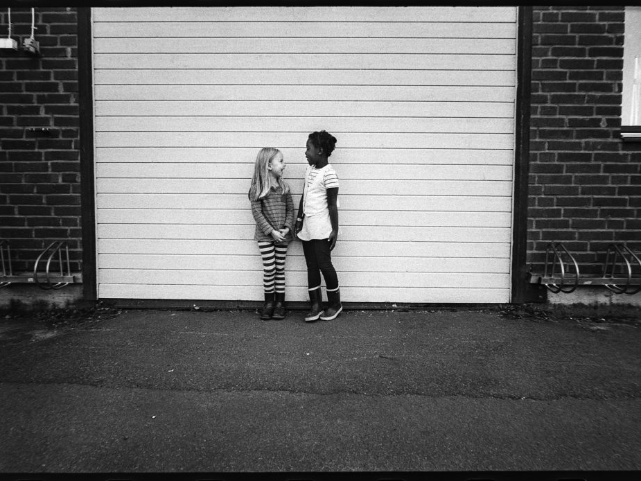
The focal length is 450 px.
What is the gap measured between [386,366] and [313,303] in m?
1.26

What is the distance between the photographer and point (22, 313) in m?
4.86

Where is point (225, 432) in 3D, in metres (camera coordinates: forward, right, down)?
(2.65, -0.56, 1.12)

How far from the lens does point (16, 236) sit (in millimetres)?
4874

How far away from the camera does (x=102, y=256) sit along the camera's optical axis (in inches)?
195

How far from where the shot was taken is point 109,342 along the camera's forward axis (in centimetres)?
403

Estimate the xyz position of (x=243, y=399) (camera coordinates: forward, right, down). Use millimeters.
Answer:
(3015, -512, 1060)

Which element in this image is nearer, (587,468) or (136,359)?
(587,468)

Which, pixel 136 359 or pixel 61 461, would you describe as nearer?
pixel 61 461

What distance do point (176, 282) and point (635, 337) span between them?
14.9 ft

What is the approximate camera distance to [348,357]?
363 centimetres

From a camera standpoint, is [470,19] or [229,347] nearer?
[229,347]

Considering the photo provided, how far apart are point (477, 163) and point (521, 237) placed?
0.90 meters

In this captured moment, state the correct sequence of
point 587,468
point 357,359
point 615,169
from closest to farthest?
point 587,468
point 357,359
point 615,169

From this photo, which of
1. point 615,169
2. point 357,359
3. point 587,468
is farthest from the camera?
point 615,169

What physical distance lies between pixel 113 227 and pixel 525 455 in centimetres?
438

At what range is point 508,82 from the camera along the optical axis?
4.64 meters

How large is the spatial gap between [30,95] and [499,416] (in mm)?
5299

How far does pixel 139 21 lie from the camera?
479 centimetres

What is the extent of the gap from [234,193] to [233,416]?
8.57ft

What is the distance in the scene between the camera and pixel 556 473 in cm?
224

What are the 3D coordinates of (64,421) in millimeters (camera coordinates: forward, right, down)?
(2791, -1571, 1107)

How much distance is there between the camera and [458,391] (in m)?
3.09
